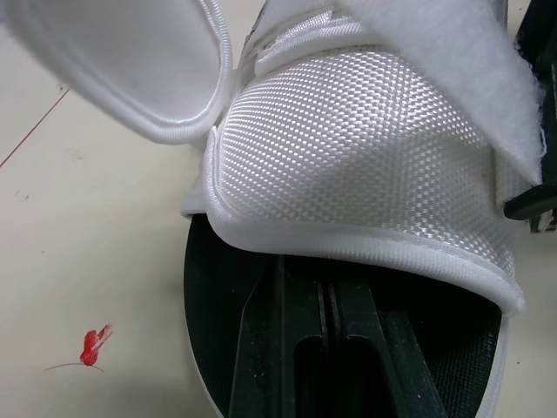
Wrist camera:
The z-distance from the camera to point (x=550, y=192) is 6.3 centimetres.
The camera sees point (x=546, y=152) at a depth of 6.7 centimetres.
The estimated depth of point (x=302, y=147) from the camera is 7.2 centimetres.
